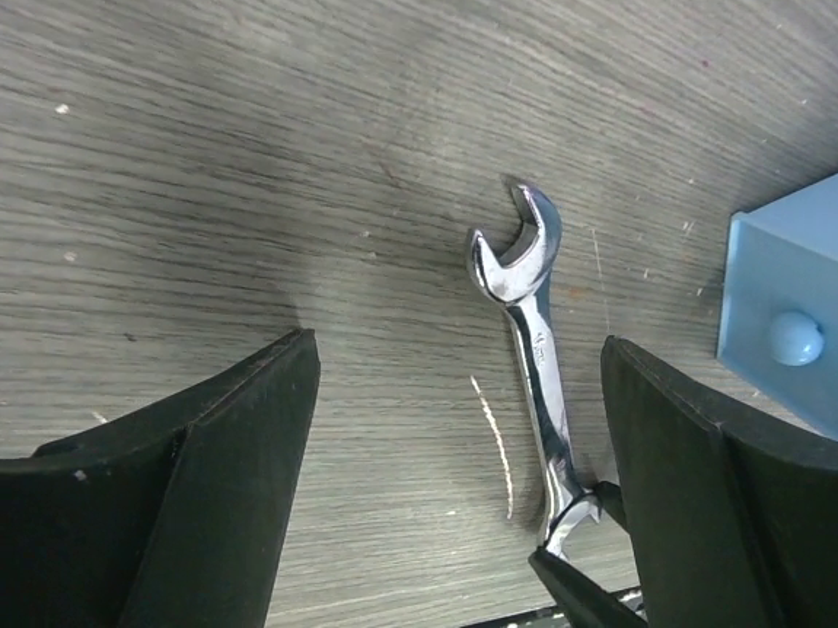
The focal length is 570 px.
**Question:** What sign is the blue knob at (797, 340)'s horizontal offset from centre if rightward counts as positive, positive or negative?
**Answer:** positive

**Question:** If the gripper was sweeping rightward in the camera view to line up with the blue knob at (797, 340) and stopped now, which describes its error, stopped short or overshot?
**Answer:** stopped short

